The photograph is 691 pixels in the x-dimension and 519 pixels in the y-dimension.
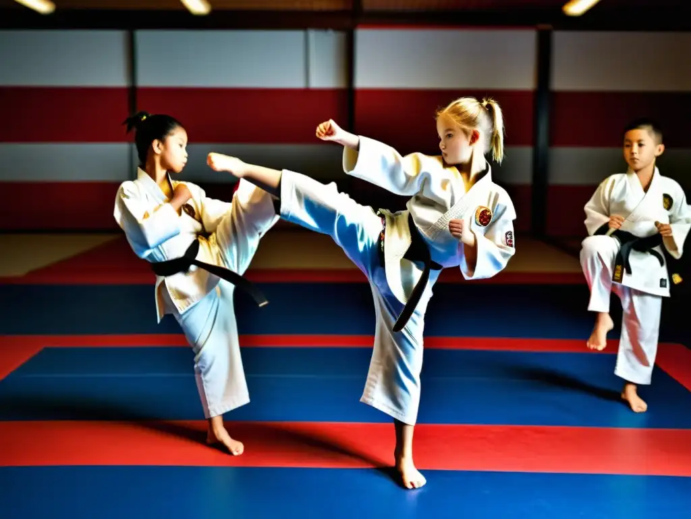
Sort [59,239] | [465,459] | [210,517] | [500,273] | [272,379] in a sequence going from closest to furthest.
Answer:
1. [210,517]
2. [465,459]
3. [272,379]
4. [500,273]
5. [59,239]

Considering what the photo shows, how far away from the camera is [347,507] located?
202 centimetres

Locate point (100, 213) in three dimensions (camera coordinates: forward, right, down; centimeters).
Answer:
(863, -317, -59)

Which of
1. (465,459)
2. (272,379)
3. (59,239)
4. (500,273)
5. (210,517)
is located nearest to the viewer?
(210,517)

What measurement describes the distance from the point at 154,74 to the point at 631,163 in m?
6.92

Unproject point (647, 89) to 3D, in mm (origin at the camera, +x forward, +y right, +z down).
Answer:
(8148, 3689, -2073)

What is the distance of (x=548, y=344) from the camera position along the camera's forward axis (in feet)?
12.5

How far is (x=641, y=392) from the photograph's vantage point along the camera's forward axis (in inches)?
121

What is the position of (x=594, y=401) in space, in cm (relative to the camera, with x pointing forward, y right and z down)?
(296, 111, 63)

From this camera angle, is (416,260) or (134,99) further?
(134,99)

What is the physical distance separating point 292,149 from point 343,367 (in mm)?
5585

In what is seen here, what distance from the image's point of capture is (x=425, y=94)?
8320mm

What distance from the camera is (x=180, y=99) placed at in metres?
8.45

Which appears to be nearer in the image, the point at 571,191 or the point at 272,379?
the point at 272,379

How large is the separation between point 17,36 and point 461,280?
6421mm

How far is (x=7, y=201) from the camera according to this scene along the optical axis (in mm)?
8578

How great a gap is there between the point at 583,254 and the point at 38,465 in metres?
2.26

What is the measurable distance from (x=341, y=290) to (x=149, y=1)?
4.99 metres

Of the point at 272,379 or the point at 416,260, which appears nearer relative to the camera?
the point at 416,260

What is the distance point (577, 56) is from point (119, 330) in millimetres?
6542

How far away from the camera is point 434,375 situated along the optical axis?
328 cm

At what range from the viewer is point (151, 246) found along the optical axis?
2119 mm

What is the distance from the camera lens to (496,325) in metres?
4.22
